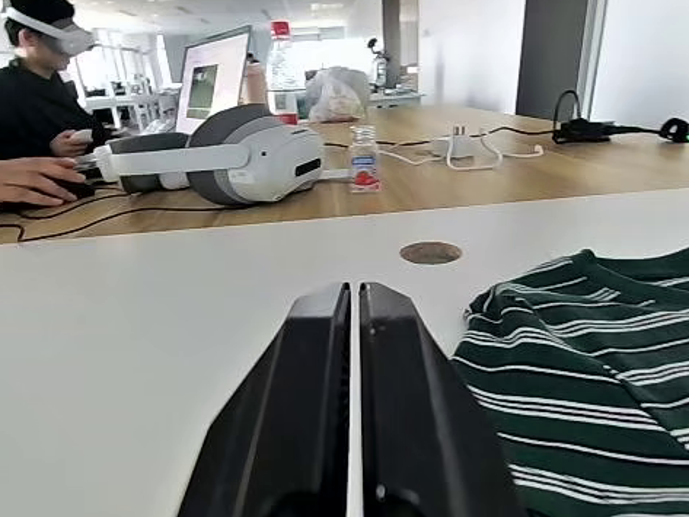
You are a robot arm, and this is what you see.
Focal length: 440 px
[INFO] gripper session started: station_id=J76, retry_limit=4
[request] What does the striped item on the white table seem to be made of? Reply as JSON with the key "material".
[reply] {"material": "fabric"}
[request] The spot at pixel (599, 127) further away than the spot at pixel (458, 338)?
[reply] yes
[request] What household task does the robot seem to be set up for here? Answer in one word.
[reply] Folding
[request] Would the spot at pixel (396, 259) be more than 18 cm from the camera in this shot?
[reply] yes
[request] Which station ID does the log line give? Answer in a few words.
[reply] Station ID J76
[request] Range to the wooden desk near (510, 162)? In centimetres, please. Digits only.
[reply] 66.2
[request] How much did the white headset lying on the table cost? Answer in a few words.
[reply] Can't tell from the photo.
